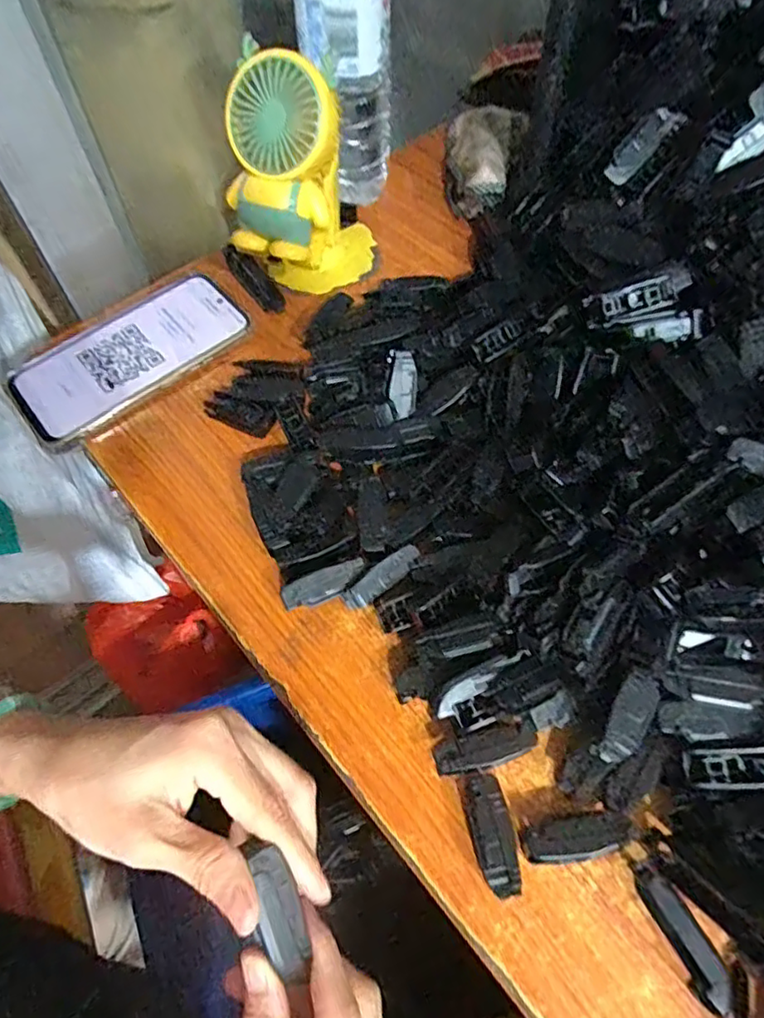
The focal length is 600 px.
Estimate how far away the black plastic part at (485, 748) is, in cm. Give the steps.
Opposite edges: (435, 764), (536, 733)
True span across the view ≈ 5.1 cm
Apparent span = sqrt((536 - 435)^2 + (764 - 733)^2) = 106 px
Distance = focal length * true span / apparent span = 600 * 5.1 / 106 = 28.9 cm
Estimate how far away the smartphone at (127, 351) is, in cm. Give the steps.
Opposite edges: (24, 418), (227, 295)
True span across the view ≈ 16.9 cm
Apparent span = sqrt((227 - 24)^2 + (418 - 295)^2) = 237 px
Distance = focal length * true span / apparent span = 600 * 16.9 / 237 = 42.8 cm
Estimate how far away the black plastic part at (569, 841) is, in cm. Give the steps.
Opposite edges: (521, 846), (631, 830)
True span across the view ≈ 5.0 cm
Apparent span = sqrt((631 - 521)^2 + (846 - 830)^2) = 111 px
Distance = focal length * true span / apparent span = 600 * 5.0 / 111 = 27.0 cm
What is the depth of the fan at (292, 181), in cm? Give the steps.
Opposite edges: (248, 35), (317, 296)
True span across the view ≈ 18.2 cm
Apparent span = sqrt((317 - 248)^2 + (296 - 35)^2) = 270 px
Distance = focal length * true span / apparent span = 600 * 18.2 / 270 = 40.4 cm
